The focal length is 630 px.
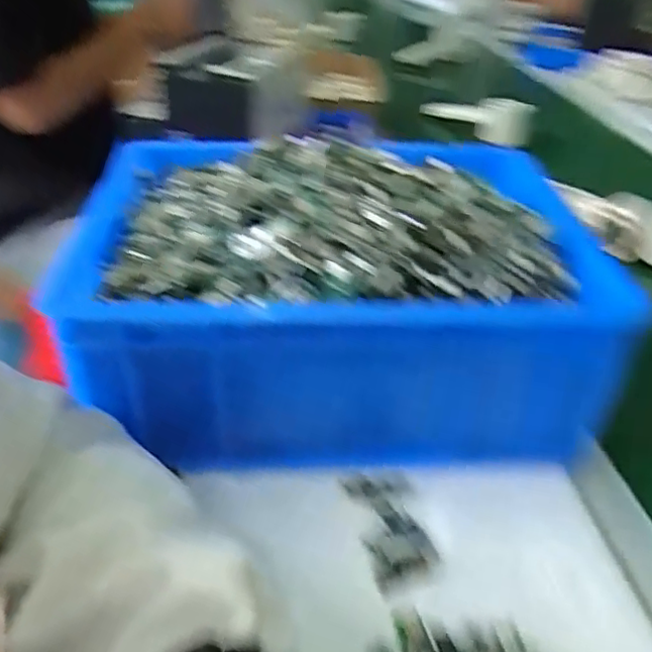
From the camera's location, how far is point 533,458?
423 millimetres

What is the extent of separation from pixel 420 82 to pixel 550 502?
3.490ft

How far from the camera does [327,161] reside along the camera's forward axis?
1.304ft

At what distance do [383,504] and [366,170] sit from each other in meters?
0.205

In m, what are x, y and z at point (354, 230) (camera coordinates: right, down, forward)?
(0.016, -0.055, 0.360)

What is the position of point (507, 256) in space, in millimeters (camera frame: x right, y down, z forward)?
(110, -42, 380)

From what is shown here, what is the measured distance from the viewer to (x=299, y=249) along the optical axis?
1.189 ft

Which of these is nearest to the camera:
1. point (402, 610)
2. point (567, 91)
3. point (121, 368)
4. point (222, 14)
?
point (402, 610)

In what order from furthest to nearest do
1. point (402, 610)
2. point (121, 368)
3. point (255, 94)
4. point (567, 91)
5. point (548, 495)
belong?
point (567, 91) → point (255, 94) → point (548, 495) → point (121, 368) → point (402, 610)

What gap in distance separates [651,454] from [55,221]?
85.5 centimetres

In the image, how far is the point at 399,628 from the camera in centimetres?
31.5

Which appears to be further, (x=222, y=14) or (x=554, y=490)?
(x=222, y=14)

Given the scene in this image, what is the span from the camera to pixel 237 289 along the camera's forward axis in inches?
14.28

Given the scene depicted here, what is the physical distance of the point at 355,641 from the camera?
0.992ft

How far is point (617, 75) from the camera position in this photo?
113.5 cm

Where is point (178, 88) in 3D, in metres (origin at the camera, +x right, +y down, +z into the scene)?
(-0.155, -0.249, 0.657)

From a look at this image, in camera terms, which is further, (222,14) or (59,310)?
(222,14)

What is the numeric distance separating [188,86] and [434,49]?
28.58 inches

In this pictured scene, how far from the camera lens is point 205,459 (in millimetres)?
399

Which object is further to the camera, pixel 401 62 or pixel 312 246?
pixel 401 62

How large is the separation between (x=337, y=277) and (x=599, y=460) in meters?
0.219

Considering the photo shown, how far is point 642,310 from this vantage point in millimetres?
364
